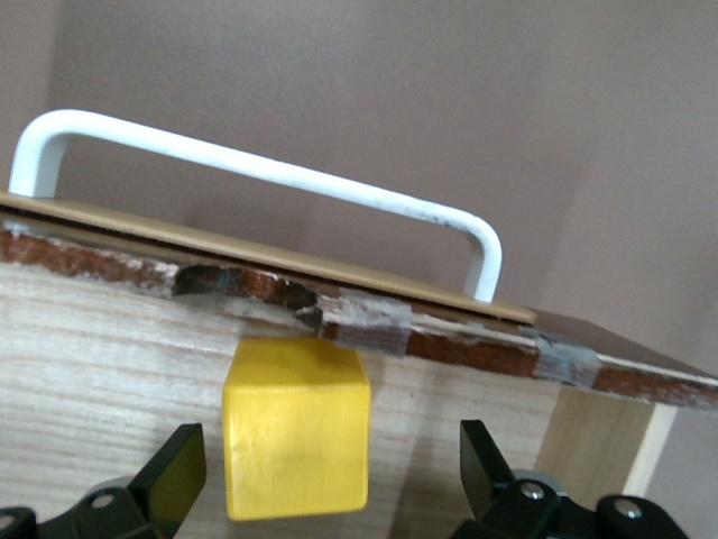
Q: How far does point (640, 42) lie from the point of view of this shot? Answer in m. A rough figure will do.
A: 0.30
Q: How far away does the yellow block at pixel (295, 427) sit from the point where this was shot? Answer in m. A rough figure will do.
A: 0.14
Q: Tell me: point (651, 135) or point (485, 474), which is nearer the camera?
A: point (485, 474)
Q: Does point (353, 331) appear closer to the camera than point (140, 209) in this picture?
A: Yes.
Q: please estimate depth for point (432, 262)
Answer in m. A rough figure will do.
A: 0.31
